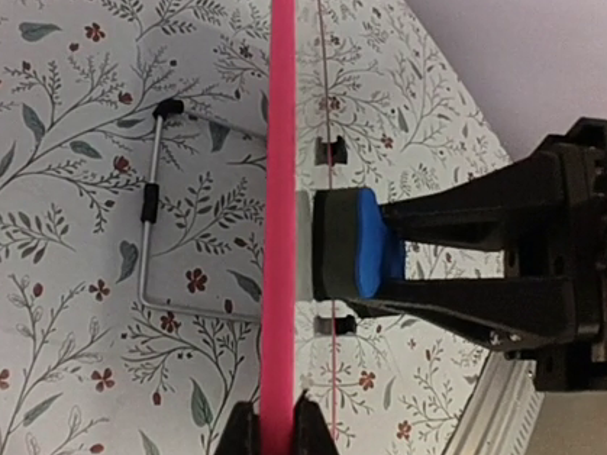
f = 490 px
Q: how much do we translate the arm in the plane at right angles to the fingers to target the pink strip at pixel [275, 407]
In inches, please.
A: 0.0 inches to the right and 0.5 inches up
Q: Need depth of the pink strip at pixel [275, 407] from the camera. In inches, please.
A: 3.2 inches
